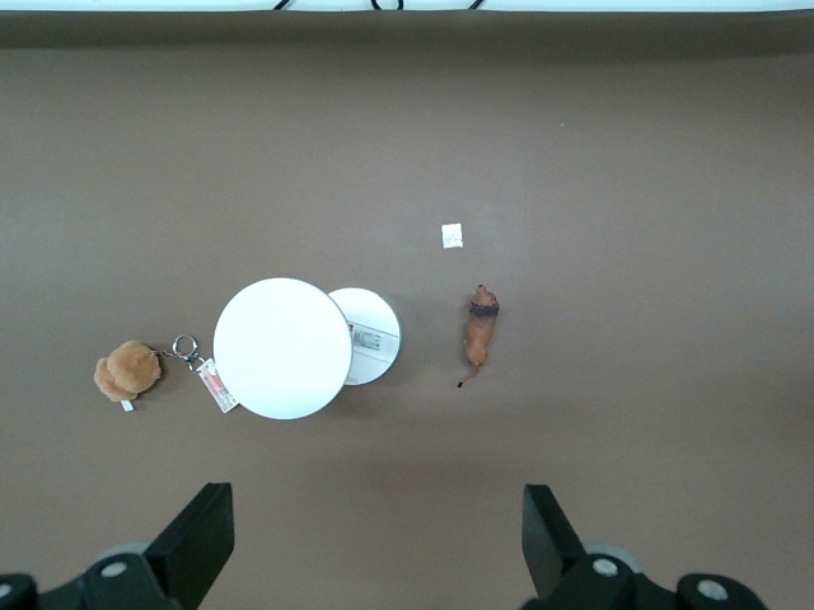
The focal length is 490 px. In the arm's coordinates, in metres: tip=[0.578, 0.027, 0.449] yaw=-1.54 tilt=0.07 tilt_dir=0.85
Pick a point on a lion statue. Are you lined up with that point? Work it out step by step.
Lion statue: pixel (481, 332)
Spot straight below the gripper: (423, 345)
Gap right in the picture: about 0.069 m
Gap up in the picture: about 0.020 m
Picture right, in the arm's axes = (cos(yaw), sin(yaw)) = (cos(-1.54), sin(-1.54)) = (0.031, -1.000)
Picture up, in the arm's axes = (-sin(yaw), cos(yaw)) = (1.000, 0.031)
Move = gap right * picture right + gap up * picture up = 0.069 * (0.031, -1.000) + 0.020 * (1.000, 0.031) = (0.022, -0.068) m
New position = tip + move = (0.578, 0.027) + (0.022, -0.068) = (0.600, -0.041) m
Distance to move = sqrt(0.022^2 + (-0.068)^2) = 0.071 m
Lined up (within 0.02 m)? 0.071 >= 0.02, so no
